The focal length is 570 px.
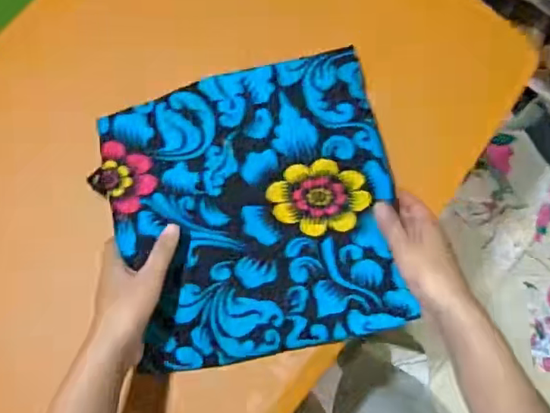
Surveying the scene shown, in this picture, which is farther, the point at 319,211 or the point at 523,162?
the point at 523,162

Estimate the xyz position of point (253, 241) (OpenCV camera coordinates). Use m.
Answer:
(-0.020, 0.032, 0.527)

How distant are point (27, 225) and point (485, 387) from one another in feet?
1.959

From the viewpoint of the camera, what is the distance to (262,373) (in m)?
0.529

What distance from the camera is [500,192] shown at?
1.256 metres

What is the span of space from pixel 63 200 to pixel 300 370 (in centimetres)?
43.9

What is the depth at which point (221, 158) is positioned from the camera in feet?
1.770

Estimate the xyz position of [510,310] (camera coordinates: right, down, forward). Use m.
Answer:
(0.493, 0.216, 1.186)

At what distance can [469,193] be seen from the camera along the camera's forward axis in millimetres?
1273

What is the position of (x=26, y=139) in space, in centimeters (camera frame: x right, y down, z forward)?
(-32.2, -8.7, 74.8)

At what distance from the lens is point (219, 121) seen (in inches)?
21.54

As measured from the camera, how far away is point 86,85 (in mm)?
787

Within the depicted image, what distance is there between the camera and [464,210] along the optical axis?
50.24 inches

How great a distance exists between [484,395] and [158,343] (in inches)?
10.65

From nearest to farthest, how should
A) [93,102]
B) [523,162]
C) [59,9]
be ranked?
[59,9], [93,102], [523,162]

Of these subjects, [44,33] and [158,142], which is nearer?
[158,142]

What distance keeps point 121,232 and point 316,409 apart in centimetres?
59.9

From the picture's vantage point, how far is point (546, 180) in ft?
4.105

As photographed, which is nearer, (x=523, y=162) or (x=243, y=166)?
(x=243, y=166)

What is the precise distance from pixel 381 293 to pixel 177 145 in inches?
9.14

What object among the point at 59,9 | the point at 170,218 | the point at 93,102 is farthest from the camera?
the point at 93,102

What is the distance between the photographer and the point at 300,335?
0.507 m

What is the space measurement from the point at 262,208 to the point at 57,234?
0.381m
